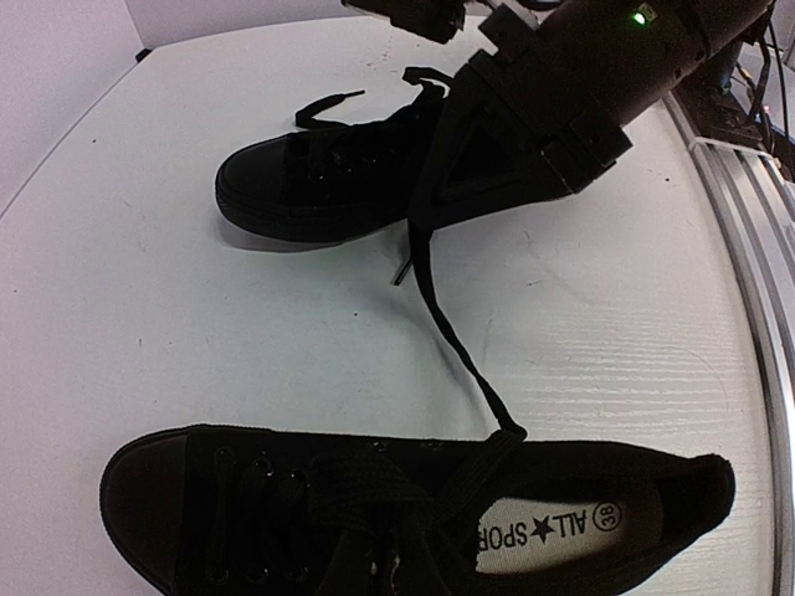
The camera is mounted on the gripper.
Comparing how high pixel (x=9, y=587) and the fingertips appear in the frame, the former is lower.
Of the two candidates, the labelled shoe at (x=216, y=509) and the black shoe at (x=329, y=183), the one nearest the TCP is the labelled shoe.
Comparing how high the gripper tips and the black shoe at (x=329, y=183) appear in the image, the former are lower.
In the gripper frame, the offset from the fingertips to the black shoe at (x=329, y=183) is 3.3 cm to the left, 4.2 cm up and 17.1 cm forward.
